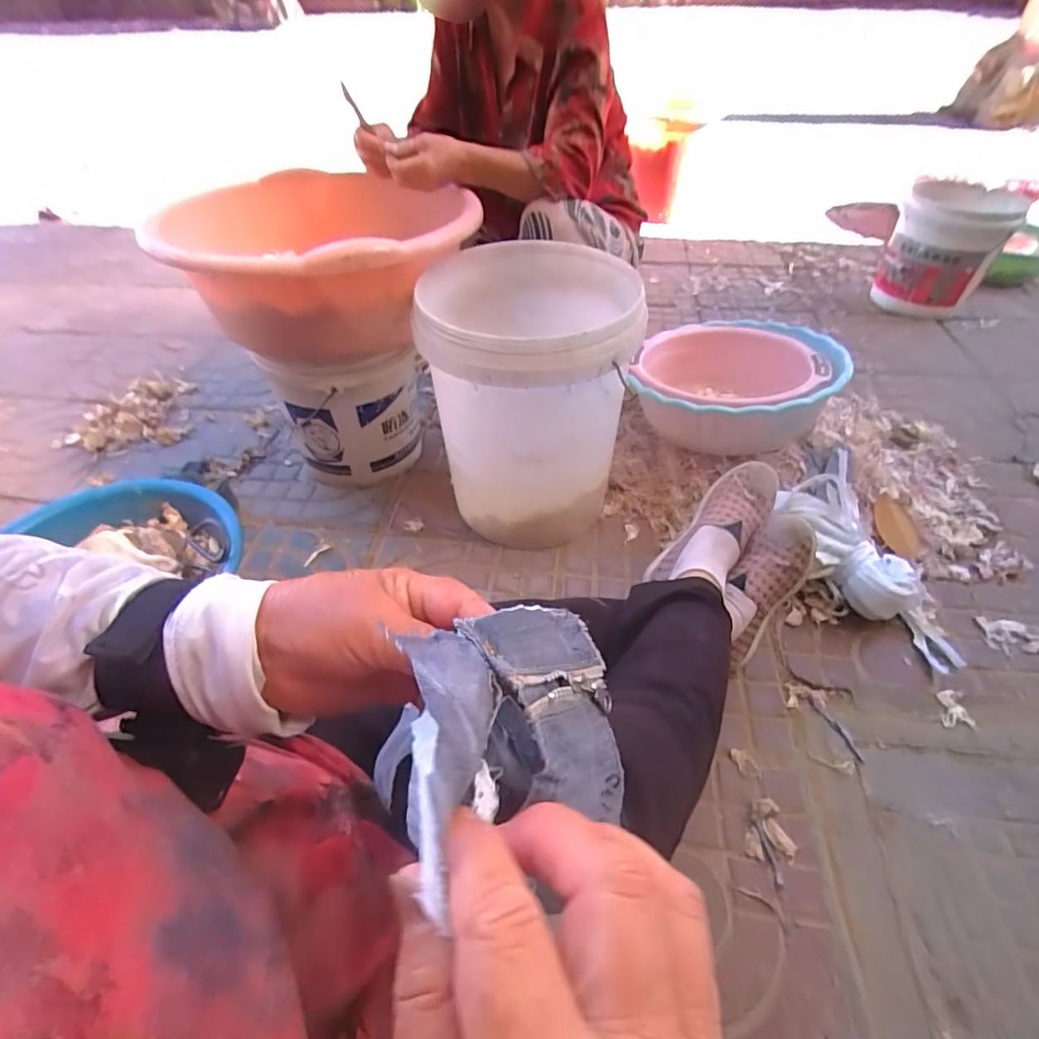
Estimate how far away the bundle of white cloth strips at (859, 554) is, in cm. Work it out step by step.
Edges: (834, 450), (962, 667)
True span: about 36.3 cm
Span in pixels = sqrt((962 - 834)^2 + (667 - 450)^2) = 252 px
Focal length: about 540 px
Depth = focal length * true span / span in pixels = 540 * 36.3 / 252 = 77.8 cm
